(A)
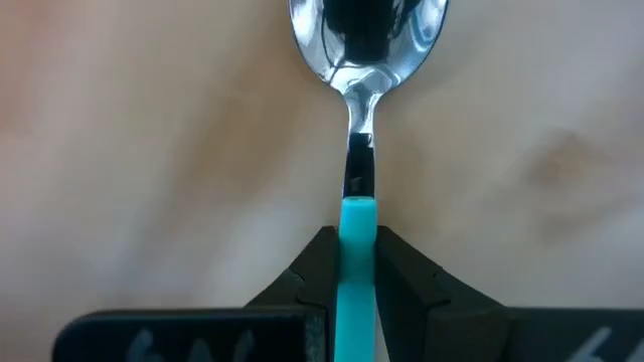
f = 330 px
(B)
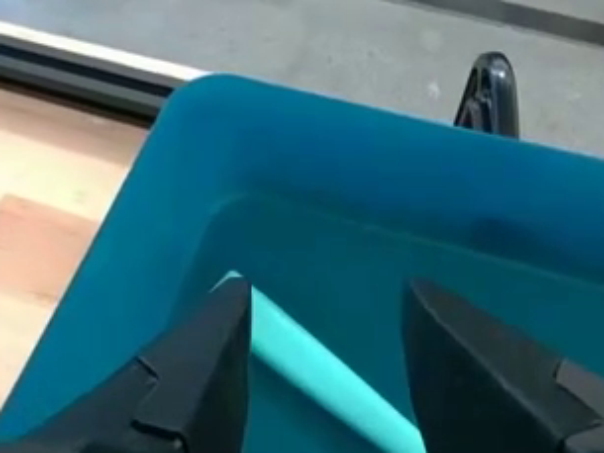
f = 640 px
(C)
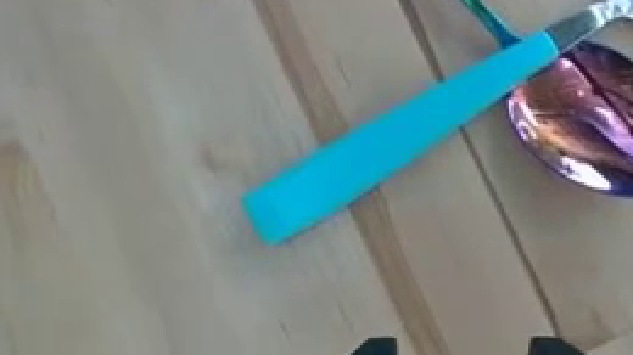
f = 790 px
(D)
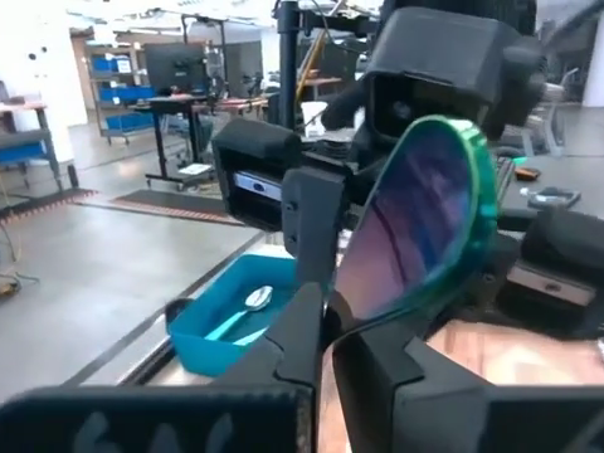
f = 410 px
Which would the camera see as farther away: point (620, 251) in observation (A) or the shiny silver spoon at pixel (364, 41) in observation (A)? Point (620, 251) in observation (A)
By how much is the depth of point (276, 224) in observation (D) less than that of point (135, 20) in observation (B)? 1.286 m
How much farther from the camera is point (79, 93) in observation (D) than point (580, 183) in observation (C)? 5.170 m
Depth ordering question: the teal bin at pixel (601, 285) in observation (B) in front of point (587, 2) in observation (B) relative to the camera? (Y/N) Y
